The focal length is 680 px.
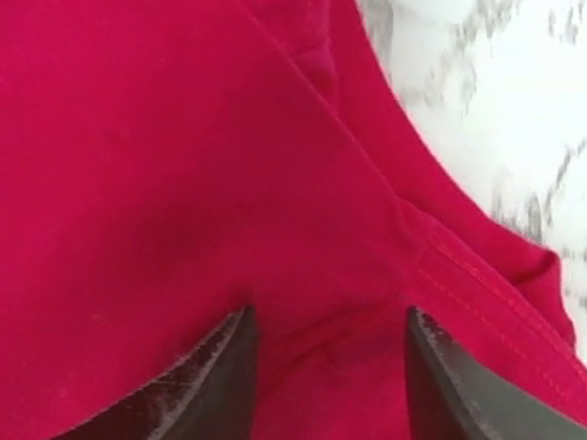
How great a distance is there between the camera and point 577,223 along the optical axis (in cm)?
19.6

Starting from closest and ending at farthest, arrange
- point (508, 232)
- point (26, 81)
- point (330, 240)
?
point (26, 81)
point (330, 240)
point (508, 232)

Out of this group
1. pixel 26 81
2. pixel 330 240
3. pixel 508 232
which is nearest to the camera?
pixel 26 81

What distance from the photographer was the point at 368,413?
15.7 centimetres

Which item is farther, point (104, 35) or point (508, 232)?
point (508, 232)

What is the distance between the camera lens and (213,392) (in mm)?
99

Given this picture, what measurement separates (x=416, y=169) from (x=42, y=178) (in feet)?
0.268

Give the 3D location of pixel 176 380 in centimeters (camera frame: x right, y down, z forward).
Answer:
(-1.8, 2.4, 10.4)

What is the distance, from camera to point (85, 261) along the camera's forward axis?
0.135m

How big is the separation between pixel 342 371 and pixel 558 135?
0.305 feet

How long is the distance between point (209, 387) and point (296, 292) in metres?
0.053

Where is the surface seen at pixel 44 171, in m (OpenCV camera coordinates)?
(-0.047, -0.009, 0.130)

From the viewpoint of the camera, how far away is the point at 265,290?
148mm

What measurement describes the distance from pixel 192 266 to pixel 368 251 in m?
0.039

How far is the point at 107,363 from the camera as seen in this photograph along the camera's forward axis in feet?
0.457

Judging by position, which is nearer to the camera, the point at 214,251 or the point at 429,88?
the point at 214,251

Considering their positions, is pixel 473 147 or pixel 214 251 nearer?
pixel 214 251

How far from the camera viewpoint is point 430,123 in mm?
170

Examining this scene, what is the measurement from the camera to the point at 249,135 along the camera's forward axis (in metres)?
0.141

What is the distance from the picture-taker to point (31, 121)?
0.128m

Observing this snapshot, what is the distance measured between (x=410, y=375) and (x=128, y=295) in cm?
5.9

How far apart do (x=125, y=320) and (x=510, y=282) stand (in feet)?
0.309

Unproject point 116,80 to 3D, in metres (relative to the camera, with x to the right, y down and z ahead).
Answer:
(-0.034, -0.027, 0.132)
